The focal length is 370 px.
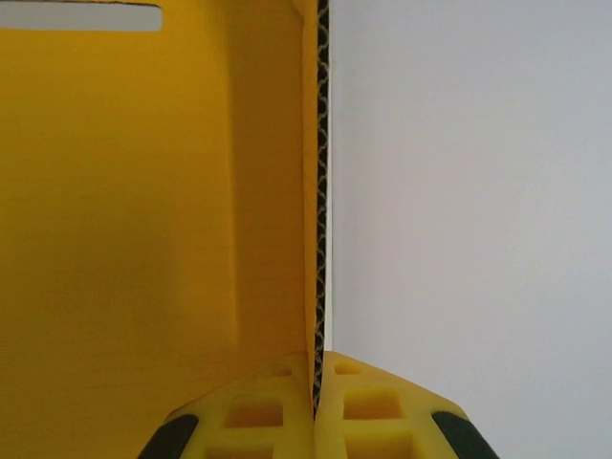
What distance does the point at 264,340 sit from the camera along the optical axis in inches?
4.43

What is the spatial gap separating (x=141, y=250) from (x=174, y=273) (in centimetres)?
1.1

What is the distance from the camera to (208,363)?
0.112 m

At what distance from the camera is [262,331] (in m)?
0.112

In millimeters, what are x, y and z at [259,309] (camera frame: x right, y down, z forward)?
(-14, 24, 111)

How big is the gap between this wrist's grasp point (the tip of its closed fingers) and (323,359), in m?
0.009

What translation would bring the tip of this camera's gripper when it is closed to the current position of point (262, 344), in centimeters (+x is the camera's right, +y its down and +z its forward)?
(-1.5, -0.1, 1.9)

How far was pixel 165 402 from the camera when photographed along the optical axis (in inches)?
4.41

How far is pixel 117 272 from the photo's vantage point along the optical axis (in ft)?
0.346

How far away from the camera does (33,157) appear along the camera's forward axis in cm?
9.8

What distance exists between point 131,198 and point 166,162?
14 millimetres

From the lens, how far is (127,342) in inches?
4.30

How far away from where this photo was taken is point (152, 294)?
0.108m

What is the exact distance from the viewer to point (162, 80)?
0.325 ft

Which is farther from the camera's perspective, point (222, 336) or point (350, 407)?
point (222, 336)

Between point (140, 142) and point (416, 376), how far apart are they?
120 millimetres

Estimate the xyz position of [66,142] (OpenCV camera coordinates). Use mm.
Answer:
(-65, -23, 99)

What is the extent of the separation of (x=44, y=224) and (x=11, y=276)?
17 mm

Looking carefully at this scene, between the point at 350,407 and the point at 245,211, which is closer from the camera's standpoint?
the point at 350,407

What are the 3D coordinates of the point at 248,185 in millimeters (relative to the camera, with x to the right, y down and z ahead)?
(-17, -12, 106)

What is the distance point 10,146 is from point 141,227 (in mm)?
39

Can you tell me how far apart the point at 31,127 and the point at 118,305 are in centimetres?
5.3
